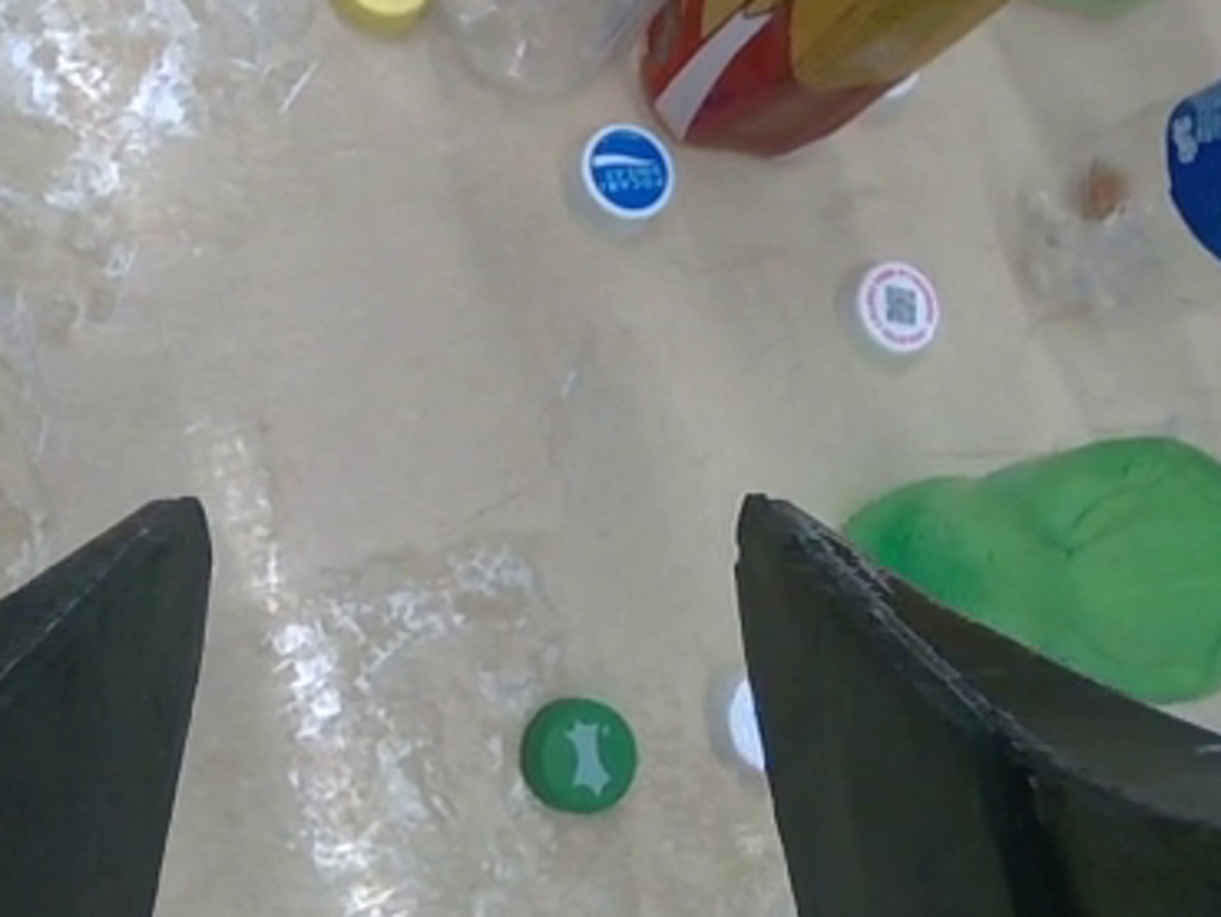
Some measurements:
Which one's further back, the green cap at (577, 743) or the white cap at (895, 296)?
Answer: white cap
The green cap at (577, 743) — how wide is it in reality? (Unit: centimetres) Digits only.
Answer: 3.1
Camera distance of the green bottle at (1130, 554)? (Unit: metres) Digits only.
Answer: 0.282
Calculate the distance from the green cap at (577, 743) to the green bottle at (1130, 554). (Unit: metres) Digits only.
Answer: 0.143
